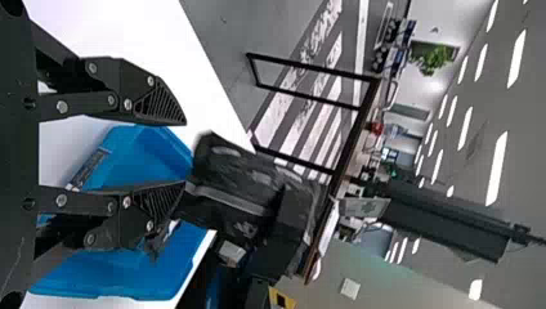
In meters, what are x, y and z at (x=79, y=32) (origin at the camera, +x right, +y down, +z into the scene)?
(-0.230, -0.143, 0.326)

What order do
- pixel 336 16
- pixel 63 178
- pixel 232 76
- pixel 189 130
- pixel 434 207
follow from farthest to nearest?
pixel 336 16 → pixel 232 76 → pixel 434 207 → pixel 189 130 → pixel 63 178

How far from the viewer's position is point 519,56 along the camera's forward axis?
4.96m

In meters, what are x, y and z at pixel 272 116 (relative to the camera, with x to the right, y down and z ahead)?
(-0.010, -0.363, 2.741)

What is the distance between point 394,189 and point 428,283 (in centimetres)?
83.5

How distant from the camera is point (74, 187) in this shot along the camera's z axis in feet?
1.15

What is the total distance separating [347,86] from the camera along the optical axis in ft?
17.45

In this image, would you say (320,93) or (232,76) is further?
(320,93)

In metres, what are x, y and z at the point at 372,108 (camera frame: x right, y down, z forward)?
(0.592, -0.267, 1.656)

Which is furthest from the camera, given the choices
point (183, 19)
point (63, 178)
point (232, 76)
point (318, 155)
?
point (318, 155)

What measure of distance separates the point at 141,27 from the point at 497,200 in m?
5.08

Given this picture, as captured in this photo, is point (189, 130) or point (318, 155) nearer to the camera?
point (189, 130)

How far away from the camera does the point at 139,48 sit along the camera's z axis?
1.317 feet

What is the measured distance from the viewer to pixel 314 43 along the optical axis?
3200 millimetres

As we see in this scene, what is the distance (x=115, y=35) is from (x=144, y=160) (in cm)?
20.0

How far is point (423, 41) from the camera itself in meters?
8.41

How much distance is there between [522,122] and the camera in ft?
13.62

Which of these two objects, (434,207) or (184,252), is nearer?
(184,252)

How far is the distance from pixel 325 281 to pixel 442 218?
103.4 cm

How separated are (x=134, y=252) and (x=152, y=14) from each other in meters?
0.42

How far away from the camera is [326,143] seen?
204.27 inches

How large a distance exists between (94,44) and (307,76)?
3.12 m

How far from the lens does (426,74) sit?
8.26 m
